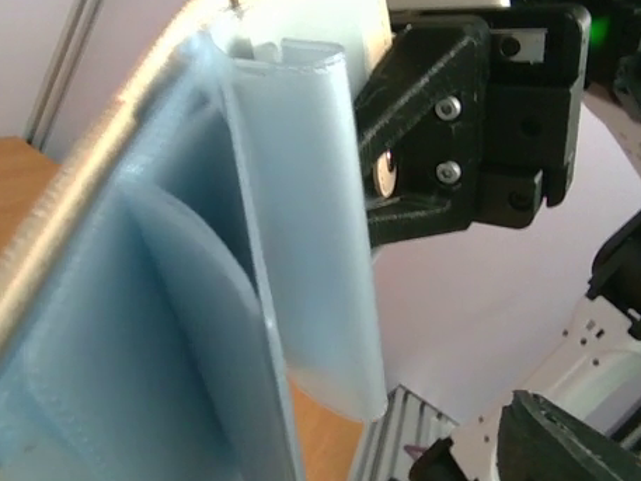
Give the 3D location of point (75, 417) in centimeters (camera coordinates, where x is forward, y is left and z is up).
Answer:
(7.5, 3.4, -2.5)

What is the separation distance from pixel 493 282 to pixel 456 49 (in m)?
0.680

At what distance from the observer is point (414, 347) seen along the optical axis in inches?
33.15

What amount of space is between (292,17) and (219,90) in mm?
31

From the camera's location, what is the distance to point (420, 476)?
0.528 metres

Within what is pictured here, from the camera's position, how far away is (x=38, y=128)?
0.879m

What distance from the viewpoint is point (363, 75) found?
146mm

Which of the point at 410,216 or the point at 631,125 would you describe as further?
the point at 631,125

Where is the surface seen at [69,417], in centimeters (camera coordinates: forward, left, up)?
(7.4, 3.5, -2.4)

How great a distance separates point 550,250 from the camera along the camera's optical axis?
75.7cm

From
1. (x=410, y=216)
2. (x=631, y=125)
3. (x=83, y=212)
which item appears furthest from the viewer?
(x=631, y=125)

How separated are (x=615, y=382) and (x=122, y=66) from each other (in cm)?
76.5

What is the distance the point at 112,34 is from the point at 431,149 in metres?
0.799

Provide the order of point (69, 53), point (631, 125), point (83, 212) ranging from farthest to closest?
point (69, 53) > point (631, 125) > point (83, 212)

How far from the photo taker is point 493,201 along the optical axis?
179 millimetres

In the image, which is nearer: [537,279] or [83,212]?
[83,212]

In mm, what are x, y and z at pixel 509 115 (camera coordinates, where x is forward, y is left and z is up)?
(171, -58, 38)

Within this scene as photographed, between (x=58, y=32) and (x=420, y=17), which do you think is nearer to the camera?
(x=420, y=17)

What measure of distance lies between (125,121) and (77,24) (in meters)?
0.869

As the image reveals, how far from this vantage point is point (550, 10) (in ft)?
0.522

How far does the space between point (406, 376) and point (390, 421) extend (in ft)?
0.336

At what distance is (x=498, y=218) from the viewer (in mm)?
182

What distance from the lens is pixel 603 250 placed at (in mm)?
464
